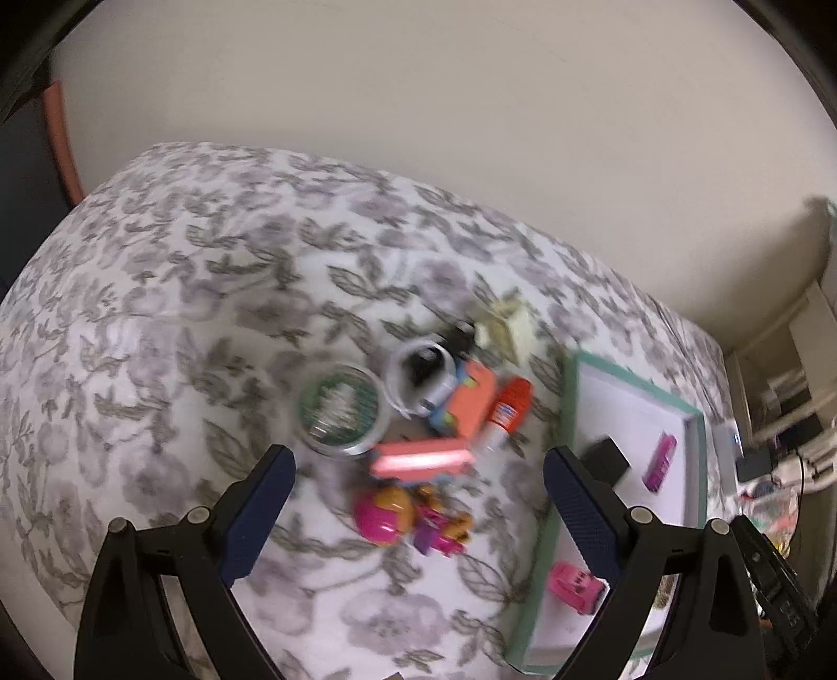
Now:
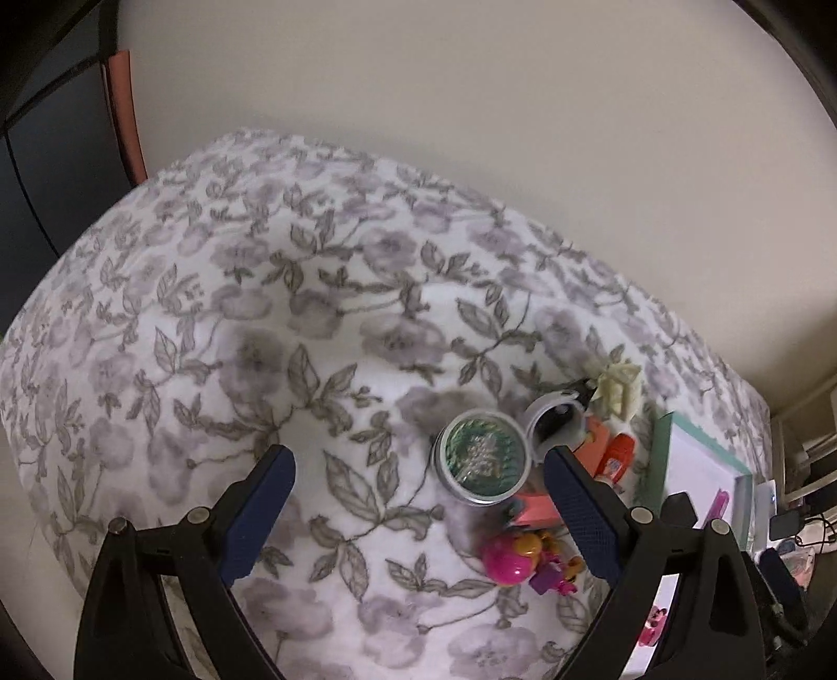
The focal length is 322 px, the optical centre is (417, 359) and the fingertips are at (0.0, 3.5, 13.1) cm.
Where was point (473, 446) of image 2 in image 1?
[327, 399]
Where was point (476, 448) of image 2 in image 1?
[332, 400]
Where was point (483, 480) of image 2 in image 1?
[340, 433]
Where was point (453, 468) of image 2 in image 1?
[309, 423]
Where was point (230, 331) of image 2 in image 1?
[134, 326]
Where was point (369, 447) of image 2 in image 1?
[241, 412]
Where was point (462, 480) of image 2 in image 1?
[317, 434]
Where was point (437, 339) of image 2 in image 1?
[306, 305]
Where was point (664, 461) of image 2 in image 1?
[573, 403]
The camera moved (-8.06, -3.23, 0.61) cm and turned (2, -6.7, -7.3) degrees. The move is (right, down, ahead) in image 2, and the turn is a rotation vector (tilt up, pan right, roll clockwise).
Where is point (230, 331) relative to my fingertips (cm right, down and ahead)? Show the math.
Match in image 1: (134, 326)
Lens distortion: too large to triangulate
Depth ≈ 25.2 cm
Right of the camera ≈ -16.6 cm
Down from the camera ≈ -2.5 cm
Offset = (right, down, depth) - fingertips = (-16.6, -2.5, 25.2) - (0.0, 3.5, 13.1) = (-16.6, -6.0, 12.1) cm
If I closed now, would that point be between the fingertips? no
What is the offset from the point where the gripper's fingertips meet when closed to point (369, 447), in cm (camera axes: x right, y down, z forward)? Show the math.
Match in image 1: (241, 412)
Lens distortion: too large to triangulate
Depth ≈ 23.3 cm
Right of the camera ≈ -3.6 cm
Down from the camera ≈ 6.6 cm
Offset = (right, down, depth) - fingertips = (-3.6, 6.6, 23.3) - (0.0, 3.5, 13.1) = (-3.6, 3.1, 10.2) cm
If I closed now, would that point be between the fingertips? no
